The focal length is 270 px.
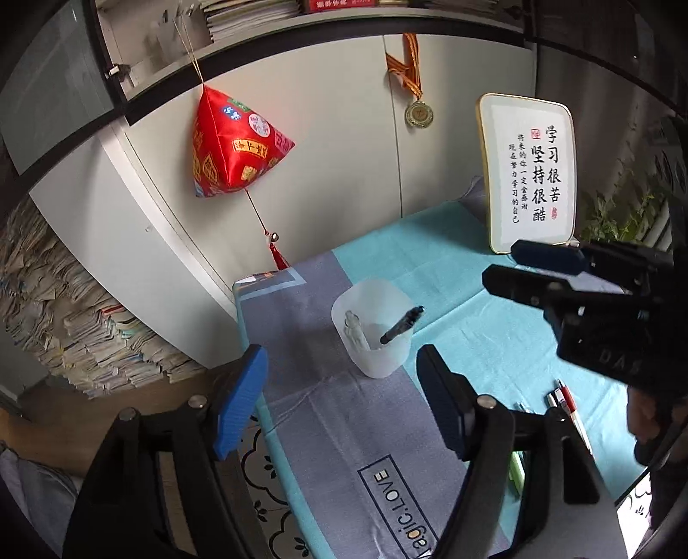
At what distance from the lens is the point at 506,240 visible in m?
0.344

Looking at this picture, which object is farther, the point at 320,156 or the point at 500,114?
the point at 320,156

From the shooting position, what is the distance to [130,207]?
35.0 cm

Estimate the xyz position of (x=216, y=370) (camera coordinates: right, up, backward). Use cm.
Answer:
(-46.9, -32.5, -83.8)

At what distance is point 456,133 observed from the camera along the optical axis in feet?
1.836

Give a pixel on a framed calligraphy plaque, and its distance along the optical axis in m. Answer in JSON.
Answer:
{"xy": [531, 172], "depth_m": 0.294}

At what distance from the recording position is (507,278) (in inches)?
4.88

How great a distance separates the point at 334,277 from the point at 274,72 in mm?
377

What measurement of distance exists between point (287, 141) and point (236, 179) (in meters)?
0.168

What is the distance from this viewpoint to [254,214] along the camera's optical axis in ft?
1.786

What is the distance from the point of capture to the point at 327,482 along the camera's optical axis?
218 mm

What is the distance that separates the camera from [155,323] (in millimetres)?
567

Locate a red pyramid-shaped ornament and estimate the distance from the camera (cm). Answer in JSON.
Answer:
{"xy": [234, 146], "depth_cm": 30.9}

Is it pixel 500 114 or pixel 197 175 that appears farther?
pixel 197 175

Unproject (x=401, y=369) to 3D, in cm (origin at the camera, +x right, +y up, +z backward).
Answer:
(6.4, -10.2, -28.8)

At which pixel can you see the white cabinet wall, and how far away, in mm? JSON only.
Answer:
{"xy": [336, 142], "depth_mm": 491}

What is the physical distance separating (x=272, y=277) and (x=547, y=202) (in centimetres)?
45.8

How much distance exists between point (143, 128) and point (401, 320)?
1.706 feet

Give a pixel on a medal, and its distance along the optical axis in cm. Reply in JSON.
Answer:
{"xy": [418, 114], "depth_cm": 48.3}

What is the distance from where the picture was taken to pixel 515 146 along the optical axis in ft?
0.917
